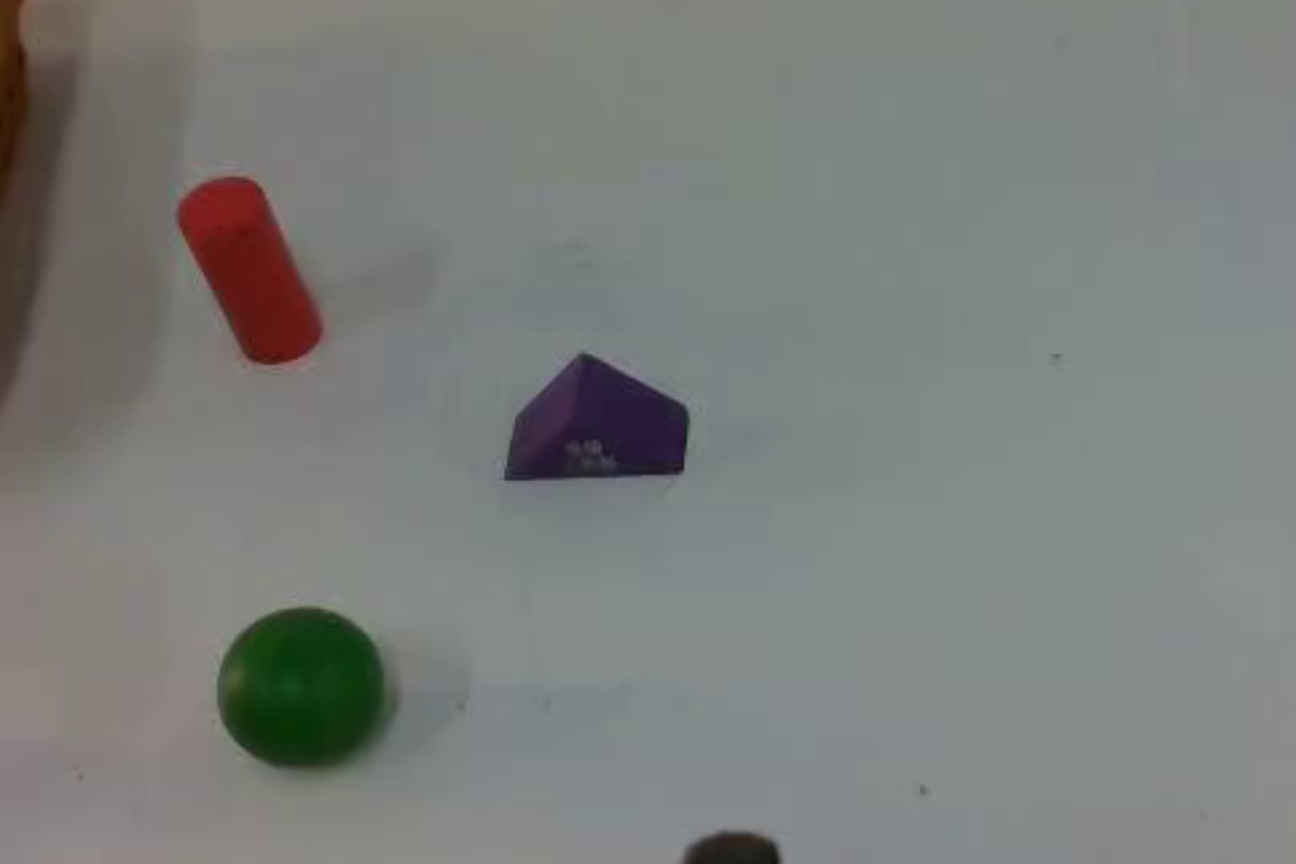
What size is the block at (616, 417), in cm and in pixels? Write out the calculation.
True size ≈ 5.5 cm
Endpoints: (519, 417), (688, 417)
Size in pixels = 688 - 519 = 169 px
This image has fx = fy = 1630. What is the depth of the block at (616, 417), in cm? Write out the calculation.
Depth = focal length · true size / size in pixels = 1630 · 5.5 / 169 = 53.0 cm
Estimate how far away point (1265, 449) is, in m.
0.516
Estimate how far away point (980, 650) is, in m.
0.475
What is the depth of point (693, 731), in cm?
46.5
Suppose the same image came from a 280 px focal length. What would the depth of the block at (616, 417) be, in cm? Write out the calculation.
Depth = focal length · true size / size in pixels = 280 · 5.5 / 169 = 9.1 cm
